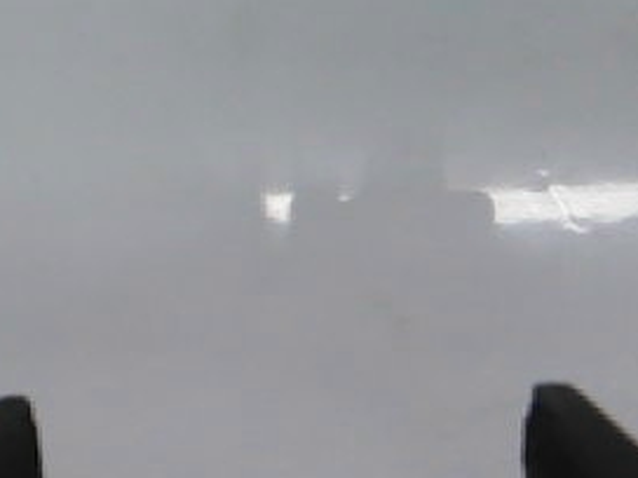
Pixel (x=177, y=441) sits 318 mm from the camera.
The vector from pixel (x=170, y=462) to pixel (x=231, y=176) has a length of 80 mm.
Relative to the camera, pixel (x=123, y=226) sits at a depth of 313 mm.
